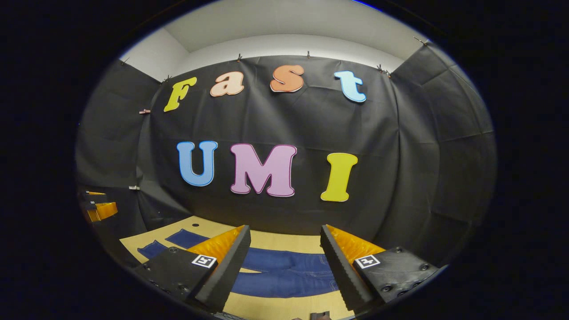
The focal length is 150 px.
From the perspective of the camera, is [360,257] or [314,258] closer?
[360,257]

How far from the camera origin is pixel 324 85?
657 mm

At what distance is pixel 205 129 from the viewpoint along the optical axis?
711 millimetres

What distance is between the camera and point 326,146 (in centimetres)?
67.2

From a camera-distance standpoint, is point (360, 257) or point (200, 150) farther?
point (200, 150)

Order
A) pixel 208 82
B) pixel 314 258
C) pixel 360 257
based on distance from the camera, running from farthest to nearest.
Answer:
pixel 208 82 > pixel 314 258 > pixel 360 257

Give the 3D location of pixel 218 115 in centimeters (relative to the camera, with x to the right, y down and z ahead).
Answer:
(-37.8, -30.6, 70.3)

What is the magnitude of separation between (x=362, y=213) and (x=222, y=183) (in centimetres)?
80.4

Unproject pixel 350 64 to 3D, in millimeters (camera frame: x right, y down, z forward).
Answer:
(426, -737, 648)

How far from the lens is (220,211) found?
747 millimetres

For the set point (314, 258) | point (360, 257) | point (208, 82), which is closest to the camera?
point (360, 257)

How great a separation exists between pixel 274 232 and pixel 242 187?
1.194ft

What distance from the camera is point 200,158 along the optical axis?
721 mm

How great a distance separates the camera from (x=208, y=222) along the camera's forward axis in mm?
764

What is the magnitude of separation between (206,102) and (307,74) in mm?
635

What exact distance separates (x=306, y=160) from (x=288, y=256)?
1.759ft

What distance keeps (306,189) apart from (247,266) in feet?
1.643

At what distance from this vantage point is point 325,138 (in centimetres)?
67.0

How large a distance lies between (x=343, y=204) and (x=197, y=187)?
852mm

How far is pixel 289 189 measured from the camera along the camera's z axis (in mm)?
692

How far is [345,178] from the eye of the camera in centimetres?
67.6

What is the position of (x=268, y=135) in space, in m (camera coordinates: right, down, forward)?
(-0.082, -0.158, 0.689)
